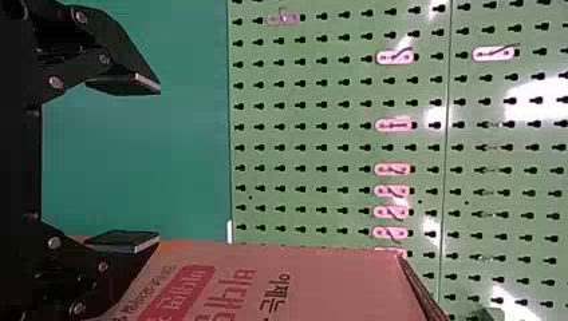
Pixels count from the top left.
Camera distance of point (484, 143)?
22.6 inches.
Given 32 inches, is point (366, 92) nearer the camera than that? Return a boolean.
true
Distance of point (525, 222) from the lens?
Looks like 22.6 inches.
